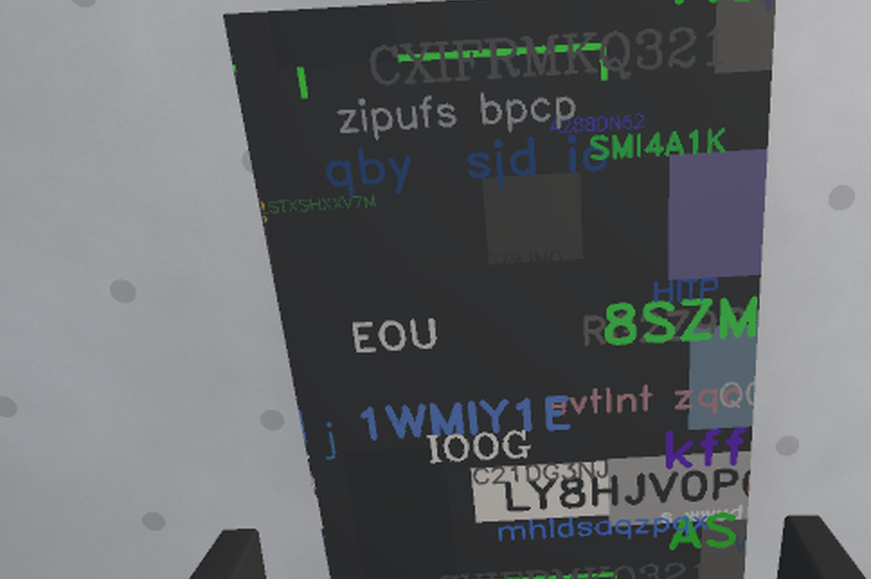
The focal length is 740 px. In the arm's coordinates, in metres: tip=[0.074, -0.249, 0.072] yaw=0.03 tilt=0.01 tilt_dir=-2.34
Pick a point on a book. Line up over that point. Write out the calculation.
Book: pixel (520, 283)
Going straight down, the gripper lands at: (522, 337)
Gap right in the picture: about -0.001 m
Gap up in the picture: about 0.015 m
Picture right, in the arm's axes = (cos(yaw), sin(yaw)) = (cos(0.03), sin(0.03)) = (1.000, 0.030)
Picture up, in the arm's axes = (-sin(yaw), cos(yaw)) = (-0.030, 1.000)
Move = gap right * picture right + gap up * picture up = -0.001 * (1.000, 0.030) + 0.015 * (-0.030, 1.000) = (-0.001, 0.015) m
Target = tip + move = (0.074, -0.249) + (-0.001, 0.015) = (0.073, -0.234) m
Length of the move = sqrt((-0.001)^2 + 0.015^2) = 0.015 m
Lined up before moving (within 0.02 m)? 0.015 < 0.02, so yes
